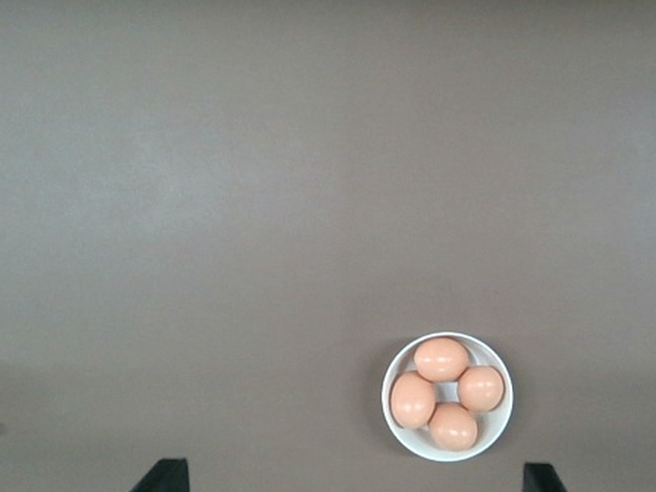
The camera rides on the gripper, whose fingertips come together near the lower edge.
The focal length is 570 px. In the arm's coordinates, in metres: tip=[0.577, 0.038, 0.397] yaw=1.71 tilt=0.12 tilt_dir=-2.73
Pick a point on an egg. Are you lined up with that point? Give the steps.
Egg: pixel (442, 357)
Spot straight below the gripper: (397, 327)
Error right in the picture ≈ 0.042 m
Error up in the picture ≈ -0.023 m
Picture right, in the arm's axes = (cos(yaw), sin(yaw)) = (cos(1.71), sin(1.71)) = (-0.139, 0.990)
Picture up, in the arm's axes = (-sin(yaw), cos(yaw)) = (-0.990, -0.139)
Move = error right × picture right + error up × picture up = 0.042 × (-0.139, 0.990) + (-0.023) × (-0.990, -0.139) = (0.017, 0.045) m
Goal = tip + move = (0.577, 0.038) + (0.017, 0.045) = (0.594, 0.083) m
Length of the move = √(0.017² + 0.045²) = 0.048 m
Lined up (within 0.02 m)? 0.048 ≥ 0.02, so no
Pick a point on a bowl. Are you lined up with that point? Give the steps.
Bowl: pixel (493, 420)
Spot straight below the gripper: (397, 327)
Error right in the picture ≈ 0.090 m
Error up in the picture ≈ -0.084 m
Picture right, in the arm's axes = (cos(yaw), sin(yaw)) = (cos(1.71), sin(1.71)) = (-0.139, 0.990)
Picture up, in the arm's axes = (-sin(yaw), cos(yaw)) = (-0.990, -0.139)
Move = error right × picture right + error up × picture up = 0.090 × (-0.139, 0.990) + (-0.084) × (-0.990, -0.139) = (0.071, 0.101) m
Goal = tip + move = (0.577, 0.038) + (0.071, 0.101) = (0.648, 0.139) m
Length of the move = √(0.071² + 0.101²) = 0.123 m
Lined up (within 0.02 m)? 0.123 ≥ 0.02, so no
